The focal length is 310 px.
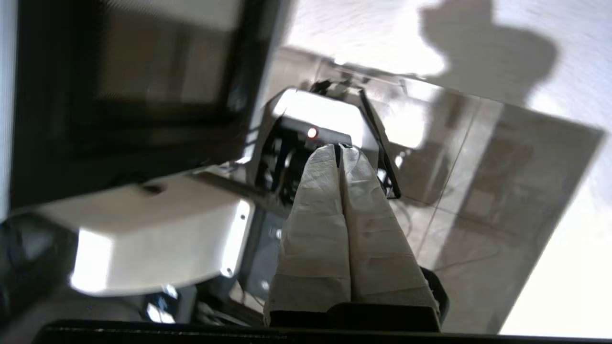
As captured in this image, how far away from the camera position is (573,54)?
29.0 cm

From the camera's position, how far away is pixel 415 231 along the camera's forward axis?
3.821ft

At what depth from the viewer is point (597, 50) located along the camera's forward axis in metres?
0.28

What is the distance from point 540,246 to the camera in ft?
1.12

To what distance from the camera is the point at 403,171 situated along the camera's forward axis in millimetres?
1130

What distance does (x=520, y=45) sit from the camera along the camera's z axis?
0.993 feet

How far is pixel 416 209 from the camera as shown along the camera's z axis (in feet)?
3.76

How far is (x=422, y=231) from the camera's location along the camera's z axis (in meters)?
1.15

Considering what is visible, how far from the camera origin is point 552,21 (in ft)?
0.95
